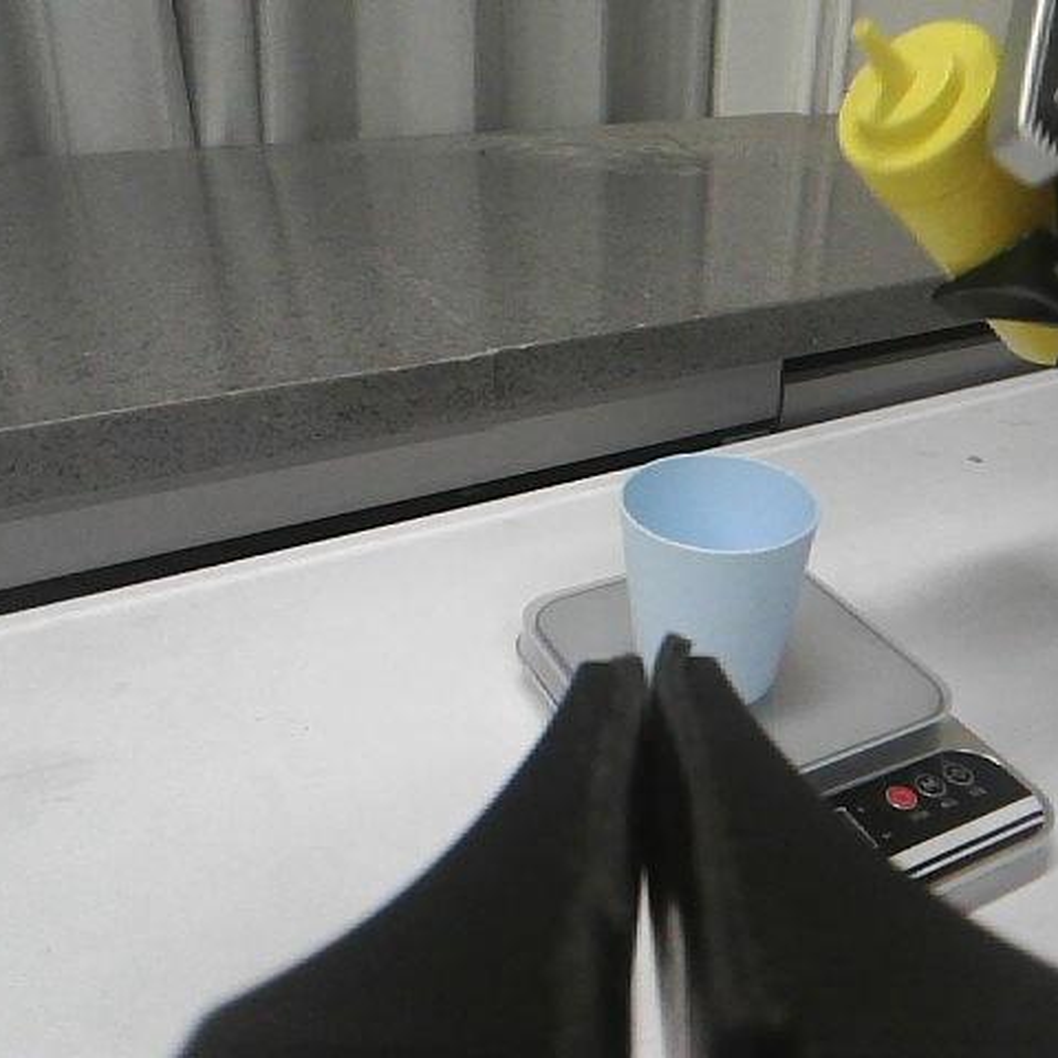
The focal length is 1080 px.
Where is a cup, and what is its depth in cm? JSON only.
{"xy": [719, 527], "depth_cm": 44.9}
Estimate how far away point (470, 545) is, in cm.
59.9
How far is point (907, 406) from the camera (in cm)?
79.7
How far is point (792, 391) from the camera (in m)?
0.753
